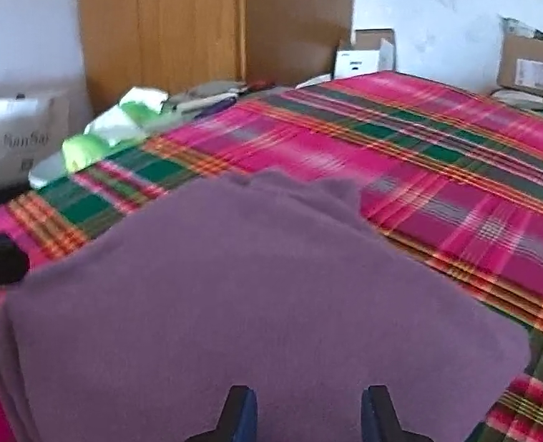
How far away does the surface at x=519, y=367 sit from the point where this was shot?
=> 6.0 inches or so.
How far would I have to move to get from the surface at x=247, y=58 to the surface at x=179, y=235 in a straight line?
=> That's roughly 38.8 inches.
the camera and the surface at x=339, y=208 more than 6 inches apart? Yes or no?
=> yes
